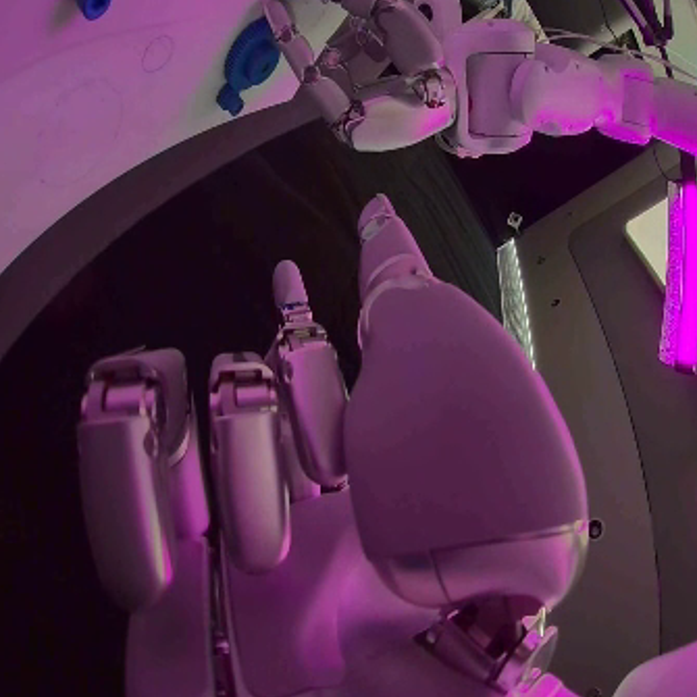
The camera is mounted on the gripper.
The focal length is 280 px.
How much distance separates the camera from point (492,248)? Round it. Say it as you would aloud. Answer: Two hundred fifty-eight centimetres.
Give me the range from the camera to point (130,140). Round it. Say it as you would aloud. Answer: Fifteen centimetres.
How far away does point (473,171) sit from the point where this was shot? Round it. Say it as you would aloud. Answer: Two hundred nineteen centimetres.
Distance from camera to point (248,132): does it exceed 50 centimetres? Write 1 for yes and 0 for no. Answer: 0
